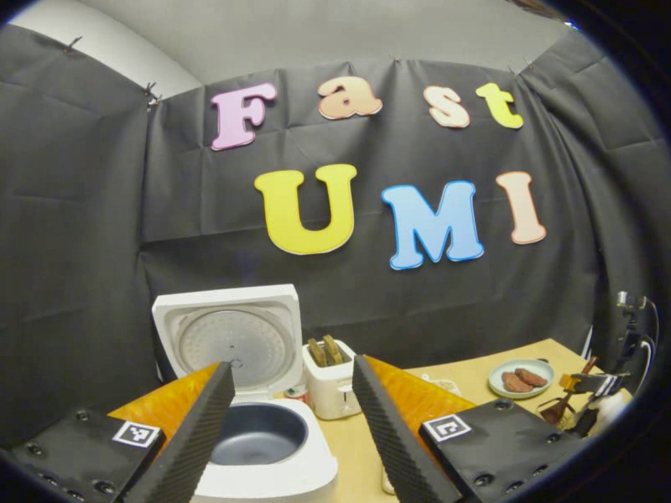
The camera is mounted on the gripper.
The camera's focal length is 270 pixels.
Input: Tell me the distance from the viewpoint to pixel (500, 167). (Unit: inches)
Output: approximately 35.9 inches
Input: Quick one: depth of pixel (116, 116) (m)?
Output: approximately 0.752 meters
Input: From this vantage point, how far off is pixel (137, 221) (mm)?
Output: approximately 892 millimeters
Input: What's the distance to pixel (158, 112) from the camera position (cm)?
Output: approximately 98.2 centimeters
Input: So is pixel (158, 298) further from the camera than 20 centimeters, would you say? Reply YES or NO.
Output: YES
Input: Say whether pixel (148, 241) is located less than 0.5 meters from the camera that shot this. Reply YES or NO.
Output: NO
